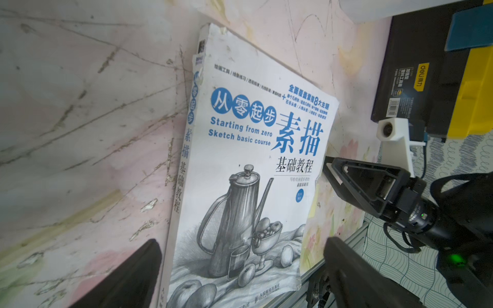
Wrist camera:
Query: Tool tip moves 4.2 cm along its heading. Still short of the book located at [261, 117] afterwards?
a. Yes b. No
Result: a
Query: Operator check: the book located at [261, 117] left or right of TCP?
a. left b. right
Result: b
